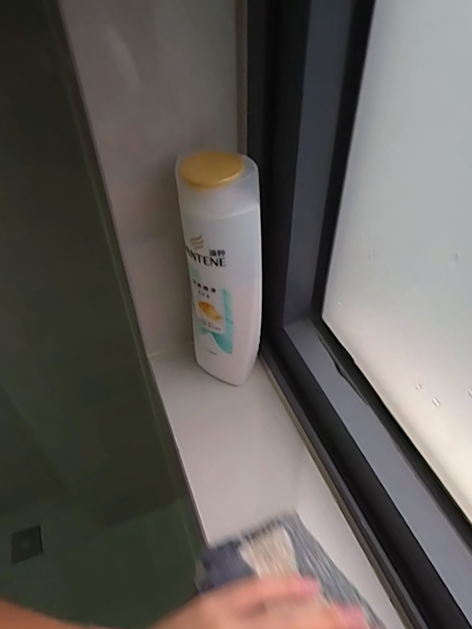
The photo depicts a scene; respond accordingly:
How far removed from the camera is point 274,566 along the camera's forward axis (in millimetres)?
299

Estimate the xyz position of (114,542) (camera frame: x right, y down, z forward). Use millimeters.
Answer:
(-447, 837, 1607)

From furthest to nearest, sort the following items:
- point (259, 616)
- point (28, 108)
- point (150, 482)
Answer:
point (150, 482), point (28, 108), point (259, 616)

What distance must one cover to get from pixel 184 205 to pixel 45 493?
157.9cm

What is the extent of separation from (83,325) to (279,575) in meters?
0.821

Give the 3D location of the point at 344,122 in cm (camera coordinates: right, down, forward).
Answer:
(6.9, -12.1, 27.7)

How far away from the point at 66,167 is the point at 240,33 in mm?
341

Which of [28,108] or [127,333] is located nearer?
[28,108]

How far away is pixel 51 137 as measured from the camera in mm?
459

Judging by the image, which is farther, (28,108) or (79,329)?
(79,329)

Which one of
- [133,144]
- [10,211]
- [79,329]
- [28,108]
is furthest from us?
[79,329]

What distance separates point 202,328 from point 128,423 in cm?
103.7

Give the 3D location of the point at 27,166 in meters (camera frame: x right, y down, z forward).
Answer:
(-0.241, -0.171, 0.506)

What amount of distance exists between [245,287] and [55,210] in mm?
428

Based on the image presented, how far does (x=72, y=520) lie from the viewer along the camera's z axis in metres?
1.578

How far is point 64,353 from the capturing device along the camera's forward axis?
1.050 m

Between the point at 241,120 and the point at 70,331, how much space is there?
2.645ft

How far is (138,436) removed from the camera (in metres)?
1.410

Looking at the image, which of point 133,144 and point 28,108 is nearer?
point 28,108

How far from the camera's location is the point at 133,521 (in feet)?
5.287

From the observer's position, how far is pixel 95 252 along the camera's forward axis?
79.5 cm

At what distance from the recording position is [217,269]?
0.323 meters

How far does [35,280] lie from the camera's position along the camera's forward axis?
32.90 inches
